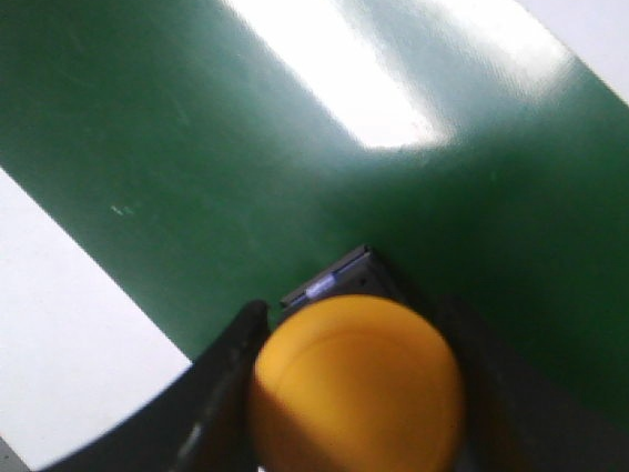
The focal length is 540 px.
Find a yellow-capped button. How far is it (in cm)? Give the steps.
Position in the image: (355, 394)
Edges: (252, 383), (462, 383)
Size in the image = 462 - 252 = 210 px
Physical size ≈ 3.4 cm
Depth = focal length * physical size / size in the image = 540 * 3.4 / 210 = 8.7 cm
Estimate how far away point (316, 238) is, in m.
0.171
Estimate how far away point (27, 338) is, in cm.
26.0
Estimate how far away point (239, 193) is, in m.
0.174
